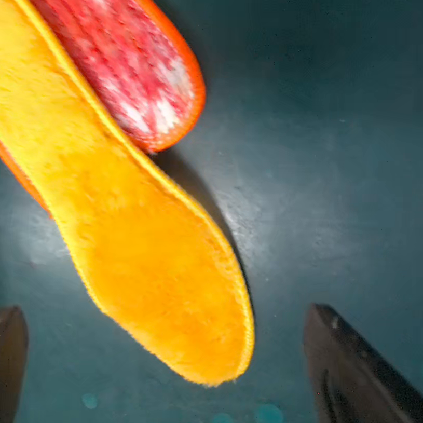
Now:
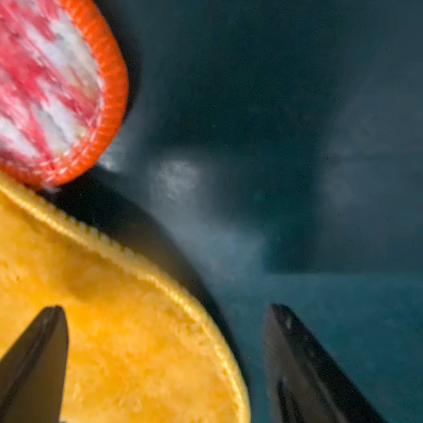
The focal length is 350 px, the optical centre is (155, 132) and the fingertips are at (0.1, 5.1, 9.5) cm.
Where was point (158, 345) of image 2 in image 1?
[200, 263]
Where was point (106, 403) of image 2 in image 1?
[158, 312]
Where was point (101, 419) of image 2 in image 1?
[152, 326]
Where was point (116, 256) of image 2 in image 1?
[184, 197]
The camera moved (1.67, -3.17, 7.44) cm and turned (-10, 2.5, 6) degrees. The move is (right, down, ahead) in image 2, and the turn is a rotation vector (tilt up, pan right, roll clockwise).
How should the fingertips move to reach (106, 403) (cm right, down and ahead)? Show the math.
Match in image 1: (158, 312)
Lens distortion: small
Without the rotation = (158, 312) rotated by (10, -2.5, -6) degrees = (157, 240)
Parallax in y = 240 - 403 = -163 px
Pixels from centre = 240 - 132 = 108 px
Depth = (focal length * move down - pixels from centre * move ahead) / parallax = (350 * (-3.17) - 108 * 7.44) / (-163) = (-1109.5 - 803.52) / (-163) = -1913.02 / (-163) = 11.7 cm
Right of the camera ~ -1.7 cm
Down from the camera ~ 8.5 cm
Offset = (right, down, depth) - fingertips = (-1.7, 8.5, 11.7) - (0.1, 5.1, 9.5) = (-1.8, 3.4, 2.2) cm
Between the fingers? no
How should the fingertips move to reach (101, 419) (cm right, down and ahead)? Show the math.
Match in image 1: (152, 326)
Lens distortion: small
Without the rotation = (152, 326) rotated by (10, -2.5, -6) degrees = (153, 253)
Parallax in y = 253 - 419 = -166 px
Pixels from centre = 253 - 132 = 121 px
Depth = (focal length * move down - pixels from centre * move ahead) / parallax = (350 * (-3.17) - 121 * 7.44) / (-166) = (-1109.5 - 900.24) / (-166) = -2009.74 / (-166) = 12.1 cm
Right of the camera ~ -1.9 cm
Down from the camera ~ 9.3 cm
Offset = (right, down, depth) - fingertips = (-1.9, 9.3, 12.1) - (0.1, 5.1, 9.5) = (-2.0, 4.2, 2.6) cm
Between the fingers? no
